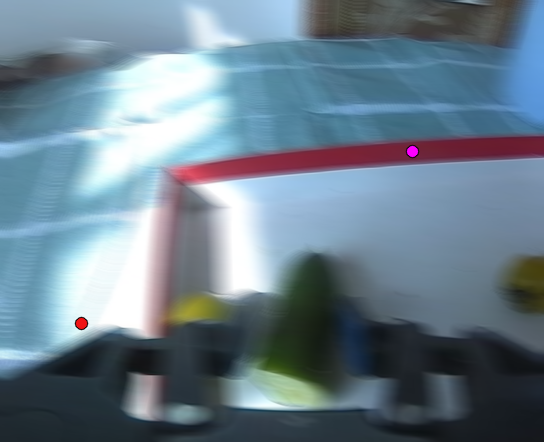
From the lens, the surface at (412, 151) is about twenty-five centimetres away.
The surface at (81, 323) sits nineteen centimetres from the camera.
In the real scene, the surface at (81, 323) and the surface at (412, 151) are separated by twenty-three centimetres, point to point.
